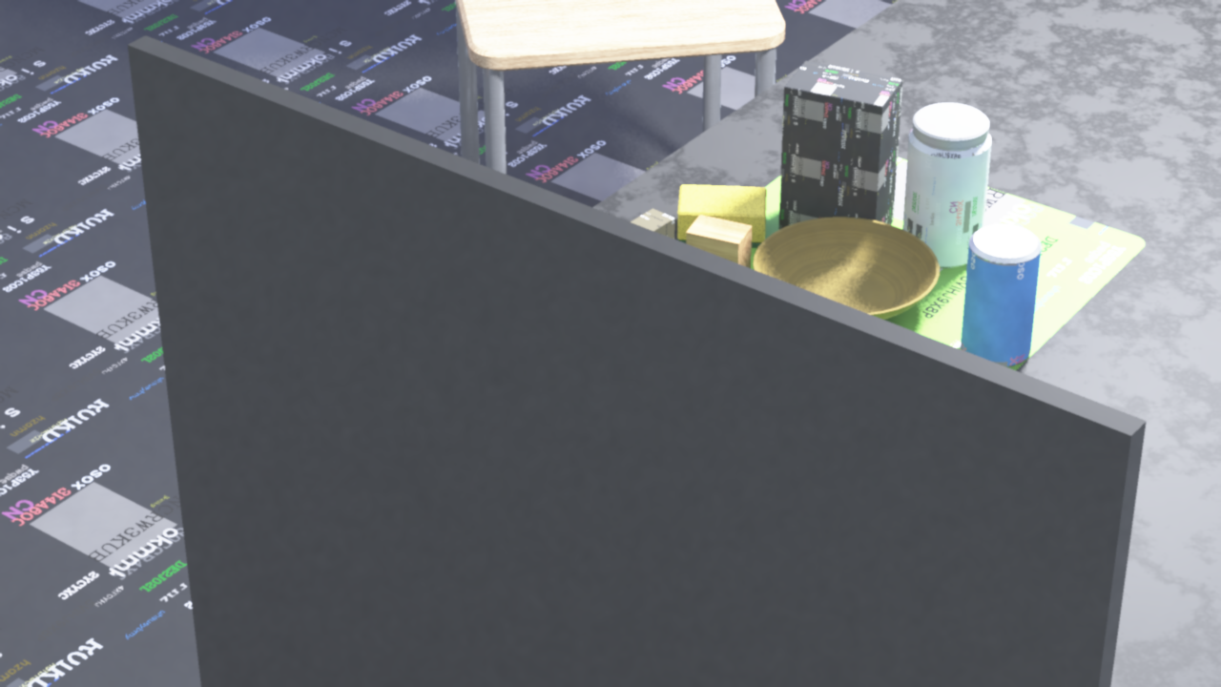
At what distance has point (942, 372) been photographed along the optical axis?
68.75 inches

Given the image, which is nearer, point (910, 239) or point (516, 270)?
point (516, 270)

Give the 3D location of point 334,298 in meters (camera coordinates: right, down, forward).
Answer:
(-0.217, -0.036, 2.103)

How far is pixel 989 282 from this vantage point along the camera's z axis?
96.14 inches

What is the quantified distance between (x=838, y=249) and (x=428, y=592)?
2.140 ft

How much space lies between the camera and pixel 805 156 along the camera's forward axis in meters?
2.644

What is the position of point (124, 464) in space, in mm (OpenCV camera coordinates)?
(-657, 163, 3611)

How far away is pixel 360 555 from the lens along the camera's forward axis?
7.347ft

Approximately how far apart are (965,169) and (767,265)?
213 millimetres

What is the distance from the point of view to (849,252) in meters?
2.643

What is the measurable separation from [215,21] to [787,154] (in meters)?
2.265

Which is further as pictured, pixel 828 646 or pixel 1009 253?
pixel 1009 253

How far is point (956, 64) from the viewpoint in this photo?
3.000 metres

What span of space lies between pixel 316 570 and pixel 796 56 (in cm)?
246.9

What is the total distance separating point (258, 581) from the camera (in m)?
2.350

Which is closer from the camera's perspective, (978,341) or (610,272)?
(610,272)

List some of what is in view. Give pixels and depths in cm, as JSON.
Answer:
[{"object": "sponge", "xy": [723, 207], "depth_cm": 266.4}, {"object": "box", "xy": [838, 145], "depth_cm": 262.1}]

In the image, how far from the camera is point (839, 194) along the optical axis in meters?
2.650
